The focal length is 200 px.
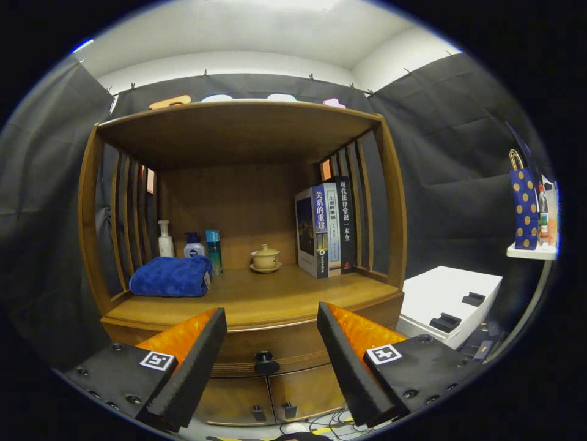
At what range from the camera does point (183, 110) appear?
264mm

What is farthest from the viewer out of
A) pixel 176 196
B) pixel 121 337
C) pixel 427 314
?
pixel 176 196

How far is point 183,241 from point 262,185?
13.65 inches

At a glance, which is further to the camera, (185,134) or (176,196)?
(176,196)

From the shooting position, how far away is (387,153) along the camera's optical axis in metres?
0.379

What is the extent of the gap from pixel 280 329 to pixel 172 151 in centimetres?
52.7

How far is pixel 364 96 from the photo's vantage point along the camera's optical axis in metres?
1.555

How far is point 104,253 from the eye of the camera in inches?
29.72

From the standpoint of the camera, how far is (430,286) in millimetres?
641

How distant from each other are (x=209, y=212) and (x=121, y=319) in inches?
18.65

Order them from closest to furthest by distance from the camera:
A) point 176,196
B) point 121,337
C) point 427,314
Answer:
point 121,337 < point 427,314 < point 176,196

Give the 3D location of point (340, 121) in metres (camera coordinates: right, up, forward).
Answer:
(0.111, 0.249, 0.385)

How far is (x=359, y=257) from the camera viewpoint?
1.672ft

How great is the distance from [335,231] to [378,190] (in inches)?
30.48

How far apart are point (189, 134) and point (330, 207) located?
1.295 feet

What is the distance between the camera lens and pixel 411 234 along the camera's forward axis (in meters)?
1.238

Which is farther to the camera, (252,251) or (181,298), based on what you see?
(252,251)

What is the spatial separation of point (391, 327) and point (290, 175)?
24.23 inches

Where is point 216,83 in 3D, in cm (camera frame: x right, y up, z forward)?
(-54.8, 124.4, 111.9)

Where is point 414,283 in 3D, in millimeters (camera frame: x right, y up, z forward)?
(524, -293, 695)

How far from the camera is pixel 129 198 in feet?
1.227

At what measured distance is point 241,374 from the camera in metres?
0.239

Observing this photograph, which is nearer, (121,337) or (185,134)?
(121,337)
